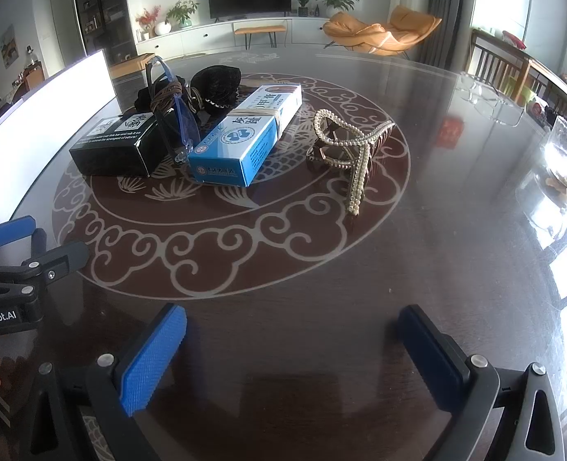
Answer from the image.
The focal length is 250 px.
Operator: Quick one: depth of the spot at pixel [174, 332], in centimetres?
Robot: about 10.8 centimetres
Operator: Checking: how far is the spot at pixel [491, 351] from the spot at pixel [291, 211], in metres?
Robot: about 0.163 metres
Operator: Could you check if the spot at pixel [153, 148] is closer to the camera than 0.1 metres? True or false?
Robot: false
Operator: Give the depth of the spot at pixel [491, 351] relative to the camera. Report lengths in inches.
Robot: about 4.0 inches
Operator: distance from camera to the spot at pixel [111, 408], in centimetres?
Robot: about 4.5 centimetres
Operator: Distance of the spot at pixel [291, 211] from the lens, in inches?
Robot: about 6.7 inches
